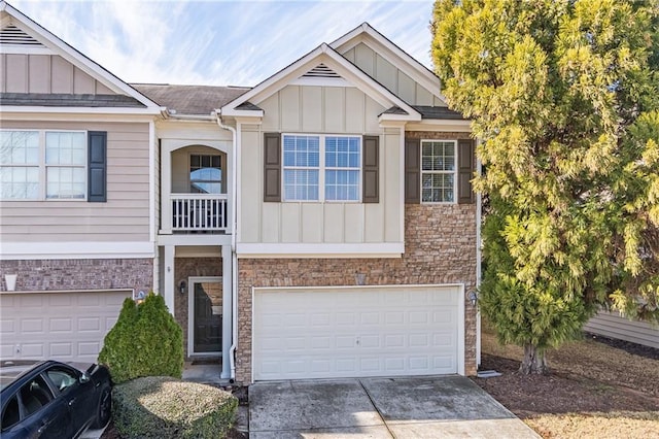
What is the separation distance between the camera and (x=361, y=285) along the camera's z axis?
29.9 feet

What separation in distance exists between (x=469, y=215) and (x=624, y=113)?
3.46m

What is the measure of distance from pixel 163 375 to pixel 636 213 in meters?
8.77

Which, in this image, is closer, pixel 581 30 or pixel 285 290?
pixel 581 30

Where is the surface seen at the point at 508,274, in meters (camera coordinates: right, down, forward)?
(3.64, 1.12, 8.38)

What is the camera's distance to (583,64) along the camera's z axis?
7031 millimetres

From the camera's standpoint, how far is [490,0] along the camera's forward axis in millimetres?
7750

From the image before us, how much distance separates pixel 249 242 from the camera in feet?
28.0

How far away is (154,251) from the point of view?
8820 millimetres

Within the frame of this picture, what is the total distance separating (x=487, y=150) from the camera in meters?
7.95

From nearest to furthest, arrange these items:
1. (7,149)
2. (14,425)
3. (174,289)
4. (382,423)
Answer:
(14,425)
(382,423)
(7,149)
(174,289)

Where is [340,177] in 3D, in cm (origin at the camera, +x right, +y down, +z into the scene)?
(23, -90, 887)

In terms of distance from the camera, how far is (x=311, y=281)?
8.97m

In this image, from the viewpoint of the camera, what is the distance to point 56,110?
8.23 m

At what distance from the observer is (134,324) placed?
7.27 m

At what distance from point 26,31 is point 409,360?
1072cm

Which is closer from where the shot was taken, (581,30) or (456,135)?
(581,30)

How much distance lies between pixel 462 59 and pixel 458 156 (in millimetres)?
2158

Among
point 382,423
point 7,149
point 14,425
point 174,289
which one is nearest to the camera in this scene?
point 14,425

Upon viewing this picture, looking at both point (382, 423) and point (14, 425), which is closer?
point (14, 425)

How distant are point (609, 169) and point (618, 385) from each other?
16.0ft

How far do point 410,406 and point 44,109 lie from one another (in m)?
9.19

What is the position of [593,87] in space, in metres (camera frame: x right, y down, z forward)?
(4.51, -2.26, 7.02)
